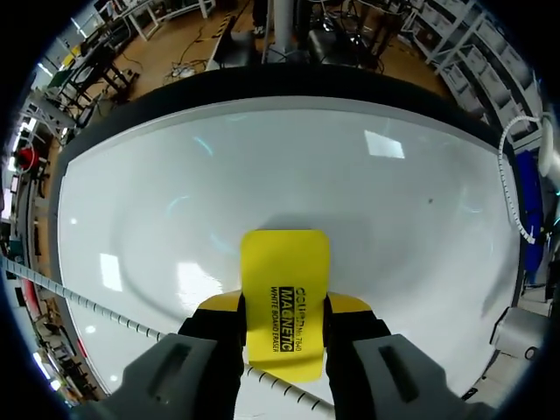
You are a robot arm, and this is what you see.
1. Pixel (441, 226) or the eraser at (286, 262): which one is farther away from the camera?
pixel (441, 226)
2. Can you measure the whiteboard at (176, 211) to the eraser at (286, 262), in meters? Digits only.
0.095
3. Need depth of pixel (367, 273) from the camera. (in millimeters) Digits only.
122
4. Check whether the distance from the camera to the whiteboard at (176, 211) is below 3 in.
No
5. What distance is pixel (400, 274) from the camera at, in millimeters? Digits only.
122
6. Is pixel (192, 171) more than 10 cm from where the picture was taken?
Yes
